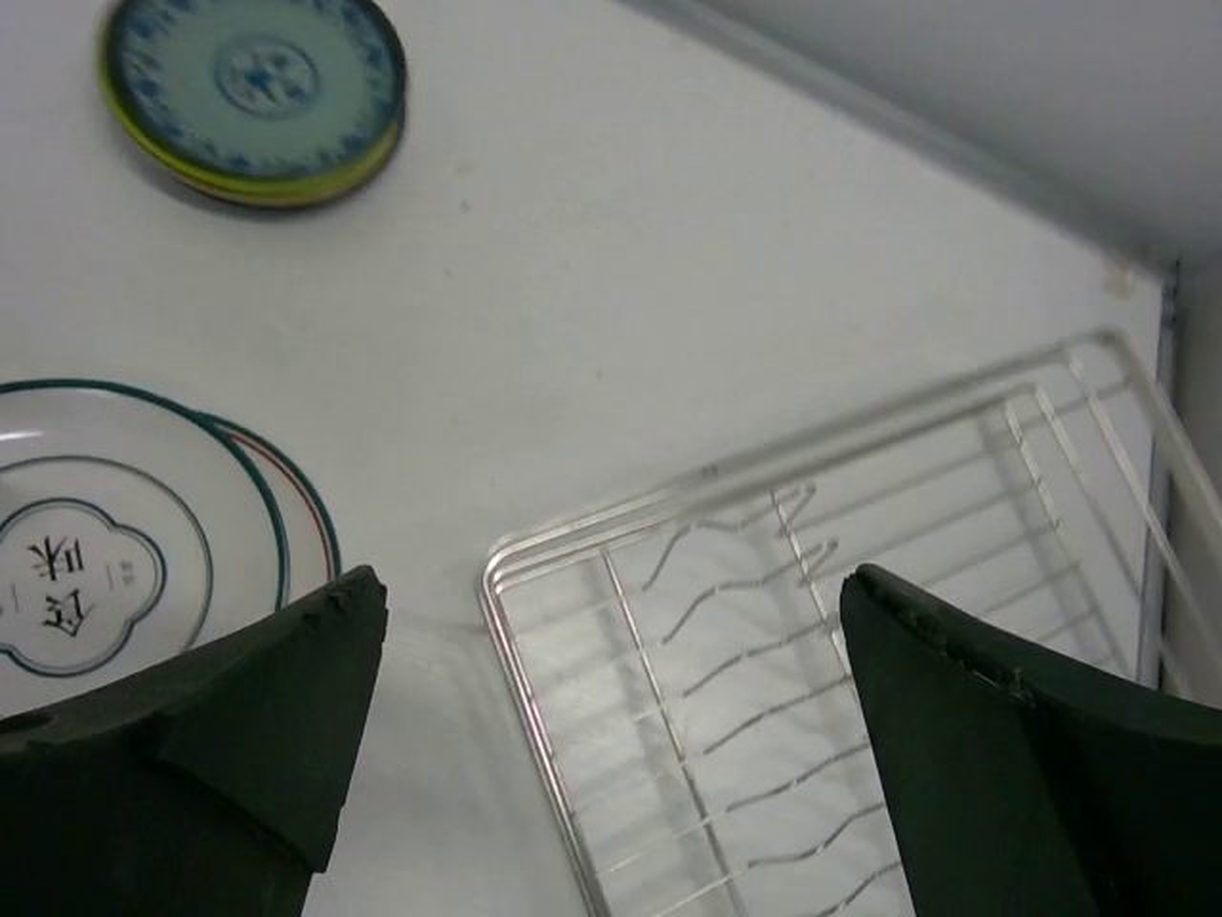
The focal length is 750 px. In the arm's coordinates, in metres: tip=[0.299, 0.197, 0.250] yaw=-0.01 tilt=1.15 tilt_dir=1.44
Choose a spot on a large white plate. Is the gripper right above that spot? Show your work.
Large white plate: pixel (142, 530)
Going straight down, the gripper lands at: (489, 649)
Error right in the picture ≈ -0.169 m
Error up in the picture ≈ 0.053 m
Picture right, in the arm's axes = (cos(yaw), sin(yaw)) = (cos(-0.01), sin(-0.01)) = (1.000, -0.010)
Picture up, in the arm's axes = (-sin(yaw), cos(yaw)) = (0.010, 1.000)
Move = error right · picture right + error up · picture up = -0.169 · (1.000, -0.010) + 0.053 · (0.010, 1.000) = (-0.168, 0.055) m
New position = tip + move = (0.299, 0.197) + (-0.168, 0.055) = (0.131, 0.252) m
Length of the move = √((-0.168)² + 0.055²) = 0.177 m
Lined up (within 0.02 m)? 0.177 ≥ 0.02, so no
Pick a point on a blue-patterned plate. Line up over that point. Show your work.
Blue-patterned plate: pixel (256, 100)
Going straight down, the gripper lands at: (489, 649)
Error right in the picture ≈ -0.141 m
Error up in the picture ≈ 0.285 m
Picture right, in the arm's axes = (cos(yaw), sin(yaw)) = (cos(-0.01), sin(-0.01)) = (1.000, -0.010)
Picture up, in the arm's axes = (-sin(yaw), cos(yaw)) = (0.010, 1.000)
Move = error right · picture right + error up · picture up = -0.141 · (1.000, -0.010) + 0.285 · (0.010, 1.000) = (-0.138, 0.286) m
New position = tip + move = (0.299, 0.197) + (-0.138, 0.286) = (0.161, 0.483) m
Length of the move = √((-0.138)² + 0.286²) = 0.318 m
Lined up before moving (within 0.02 m)? 0.318 ≥ 0.02, so no
